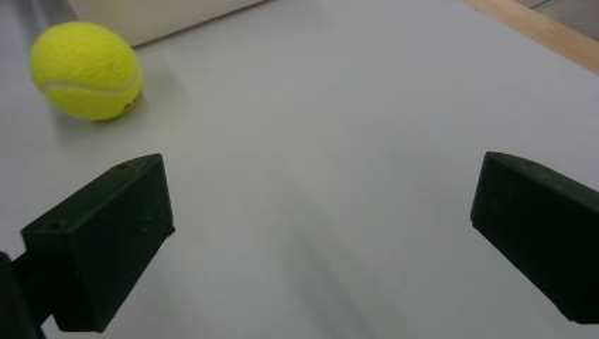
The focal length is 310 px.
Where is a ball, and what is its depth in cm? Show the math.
Position in the image: (86, 72)
Edge pixels: (52, 103), (118, 37)
Apparent size = √((118 − 52)² + (103 − 37)²) = 93 px
Physical size ≈ 6.2 cm
Distance = focal length × physical size ÷ apparent size = 310 × 6.2 ÷ 93 = 20.7 cm
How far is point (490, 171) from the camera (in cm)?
8.2
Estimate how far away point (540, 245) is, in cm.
7.1
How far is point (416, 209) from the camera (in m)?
0.200
